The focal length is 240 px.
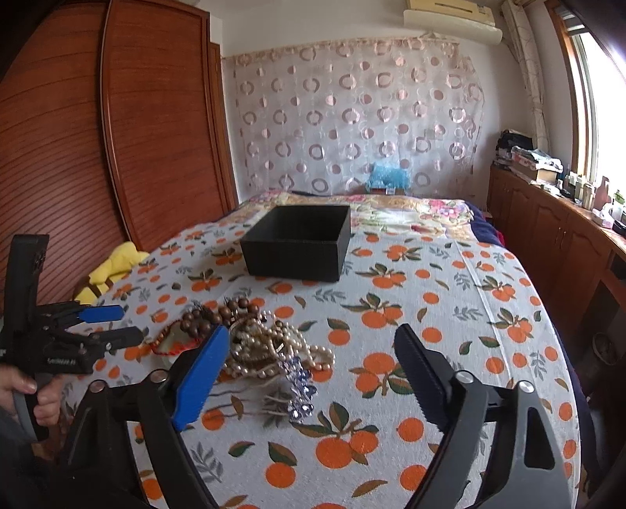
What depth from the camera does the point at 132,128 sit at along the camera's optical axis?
67.1 centimetres

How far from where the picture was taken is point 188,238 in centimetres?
47.2

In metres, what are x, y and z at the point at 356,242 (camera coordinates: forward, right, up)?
(0.381, 0.072, 0.035)

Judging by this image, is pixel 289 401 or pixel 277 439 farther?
pixel 289 401

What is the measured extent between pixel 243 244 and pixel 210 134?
1.240 metres

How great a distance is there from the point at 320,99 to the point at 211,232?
73.66 inches

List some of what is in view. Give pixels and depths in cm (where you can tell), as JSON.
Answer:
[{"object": "cluttered wooden cabinet", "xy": [556, 231]}, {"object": "wooden wardrobe", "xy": [129, 129], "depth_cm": 66.2}, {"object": "circle-patterned curtain", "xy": [352, 118], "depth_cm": 177.2}]

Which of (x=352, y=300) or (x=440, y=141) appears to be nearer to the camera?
(x=352, y=300)

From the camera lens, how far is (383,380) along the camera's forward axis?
0.589 feet

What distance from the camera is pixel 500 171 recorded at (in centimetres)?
142.3

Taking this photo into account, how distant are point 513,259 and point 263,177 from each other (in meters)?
2.289

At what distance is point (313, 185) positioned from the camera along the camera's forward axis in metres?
2.192

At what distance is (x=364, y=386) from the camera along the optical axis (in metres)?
0.178

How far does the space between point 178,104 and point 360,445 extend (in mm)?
1392

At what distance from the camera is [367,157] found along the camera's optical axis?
76.51 inches

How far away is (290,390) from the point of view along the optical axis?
0.181 m

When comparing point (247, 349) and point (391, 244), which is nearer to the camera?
point (247, 349)

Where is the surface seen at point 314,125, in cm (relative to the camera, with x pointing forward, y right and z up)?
(187.6, 2.6, 122.3)
